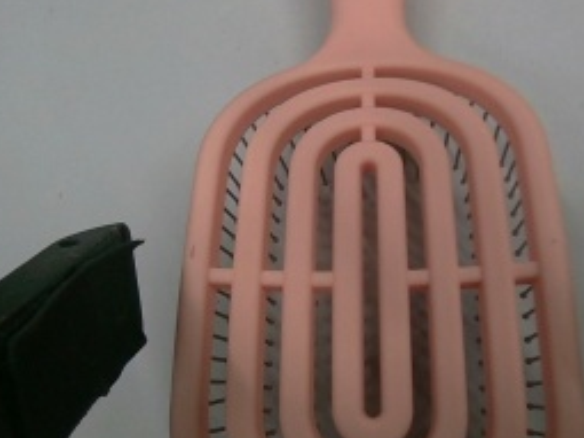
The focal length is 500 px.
**Answer this for the image: the surface at (58, 205) closer to the camera than the surface at (262, 223)? Answer yes or no.**
no

**Compute the depth of the surface at (523, 193) in camera coordinates. Reply in plain English.**
10.0 centimeters from the camera.

**Let me know the depth of the surface at (40, 182). Reply in plain English.**
Roughly 15.4 centimeters from the viewpoint.

**What's the camera's distance to the surface at (19, 335)? Reply in plain English.**
I'd estimate 6.3 centimeters.

**Calculate the distance from the surface at (550, 182) to the surface at (19, 335). Reply in plain English.**
approx 9.5 centimeters

